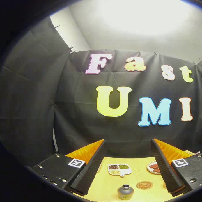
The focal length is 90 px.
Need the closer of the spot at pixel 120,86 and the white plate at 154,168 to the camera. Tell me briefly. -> The white plate at 154,168 is in front.
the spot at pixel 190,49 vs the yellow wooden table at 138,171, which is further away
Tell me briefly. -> The spot at pixel 190,49.
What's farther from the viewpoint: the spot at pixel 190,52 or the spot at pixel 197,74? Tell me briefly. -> The more distant is the spot at pixel 190,52.
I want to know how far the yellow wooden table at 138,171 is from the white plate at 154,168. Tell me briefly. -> Around 10.5 centimetres.
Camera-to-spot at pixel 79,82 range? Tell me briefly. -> Somewhere near 88.1 centimetres.
